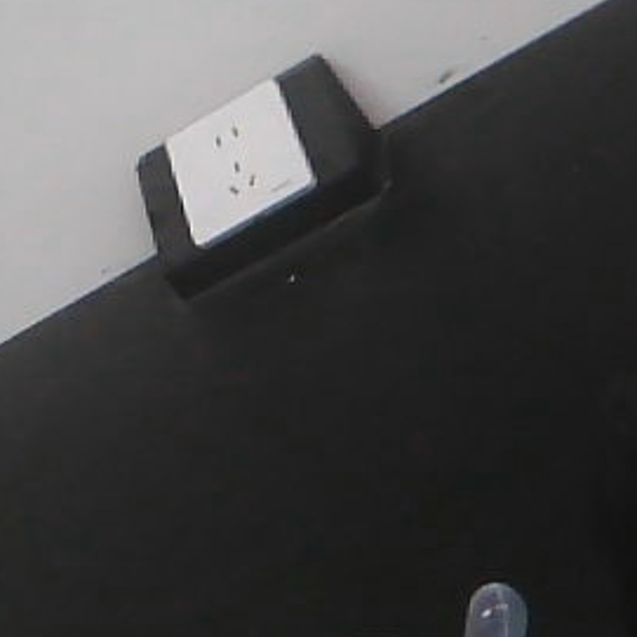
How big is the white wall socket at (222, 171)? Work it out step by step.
Actual span ≈ 8.6 cm
Opposite edges: (179, 196), (298, 129)
Span in the image = sqrt((298 - 179)^2 + (196 - 129)^2) = 137 px
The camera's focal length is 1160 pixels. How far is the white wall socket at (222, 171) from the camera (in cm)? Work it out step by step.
Distance = focal length * actual span / span in the image = 1160 * 8.6 / 137 = 72.8 cm
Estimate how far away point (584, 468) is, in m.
0.41
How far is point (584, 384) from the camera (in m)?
0.44
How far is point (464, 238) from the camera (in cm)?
57.5
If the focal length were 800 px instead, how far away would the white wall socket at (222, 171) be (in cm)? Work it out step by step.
Distance = focal length * actual span / span in the image = 800 * 8.6 / 137 = 50.2 cm
